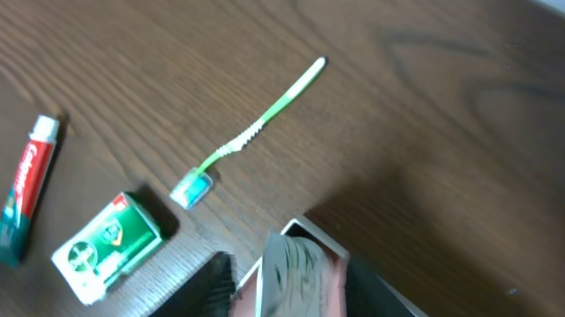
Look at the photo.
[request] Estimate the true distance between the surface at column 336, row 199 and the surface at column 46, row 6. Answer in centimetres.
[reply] Just about 37.3 cm.
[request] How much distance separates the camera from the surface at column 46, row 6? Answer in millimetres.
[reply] Around 367 mm.
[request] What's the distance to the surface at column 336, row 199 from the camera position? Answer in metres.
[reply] 0.300 m.
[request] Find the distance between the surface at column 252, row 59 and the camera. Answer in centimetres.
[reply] It's roughly 32.9 cm from the lens.
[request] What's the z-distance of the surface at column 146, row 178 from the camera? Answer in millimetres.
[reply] Looks like 324 mm.
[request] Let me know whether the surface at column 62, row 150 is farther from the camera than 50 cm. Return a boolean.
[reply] False
